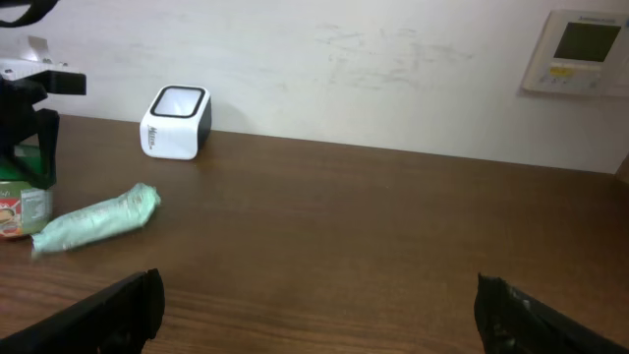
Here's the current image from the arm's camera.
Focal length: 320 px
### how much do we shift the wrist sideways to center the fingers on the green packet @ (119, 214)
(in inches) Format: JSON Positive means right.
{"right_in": -8.0}

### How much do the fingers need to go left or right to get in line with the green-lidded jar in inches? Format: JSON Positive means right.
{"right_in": -11.3}

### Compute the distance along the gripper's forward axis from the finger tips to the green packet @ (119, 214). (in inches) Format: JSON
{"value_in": 8.4}

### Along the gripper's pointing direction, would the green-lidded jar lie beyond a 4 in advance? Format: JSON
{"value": true}

